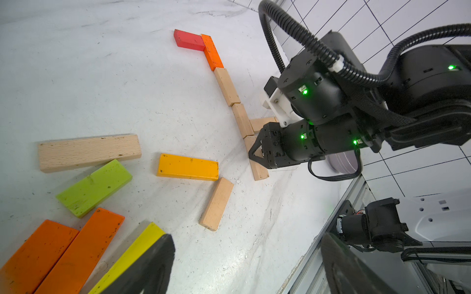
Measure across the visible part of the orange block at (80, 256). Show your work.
Real size ~ 2.9 cm
Edges: (68, 247), (94, 266)
Size in pixels = sqrt((94 - 68)**2 + (266 - 247)**2) = 32 px
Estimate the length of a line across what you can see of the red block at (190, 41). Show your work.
Real size ~ 6.4 cm
Edges: (174, 37), (204, 45)
Size in pixels = sqrt((204 - 174)**2 + (45 - 37)**2) = 31 px
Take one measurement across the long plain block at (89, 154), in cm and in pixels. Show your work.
Real size ~ 3.1 cm
Edges: (88, 138), (91, 166)
Size in pixels = sqrt((91 - 88)**2 + (166 - 138)**2) = 28 px
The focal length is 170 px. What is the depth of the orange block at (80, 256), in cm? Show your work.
Depth = focal length * real size / size in pixels = 170 * 2.9 / 32 = 15.4 cm
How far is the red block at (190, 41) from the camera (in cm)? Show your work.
Depth = focal length * real size / size in pixels = 170 * 6.4 / 31 = 35.1 cm
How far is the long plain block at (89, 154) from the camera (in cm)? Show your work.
Depth = focal length * real size / size in pixels = 170 * 3.1 / 28 = 18.8 cm
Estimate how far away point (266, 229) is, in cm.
30.6
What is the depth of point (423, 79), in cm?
13.3
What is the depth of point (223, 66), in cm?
39.0
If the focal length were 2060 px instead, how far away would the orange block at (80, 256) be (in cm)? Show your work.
Depth = focal length * real size / size in pixels = 2060 * 2.9 / 32 = 186.7 cm
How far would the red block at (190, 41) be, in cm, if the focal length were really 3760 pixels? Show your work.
Depth = focal length * real size / size in pixels = 3760 * 6.4 / 31 = 776.3 cm
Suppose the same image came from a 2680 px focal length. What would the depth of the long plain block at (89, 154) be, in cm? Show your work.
Depth = focal length * real size / size in pixels = 2680 * 3.1 / 28 = 296.7 cm
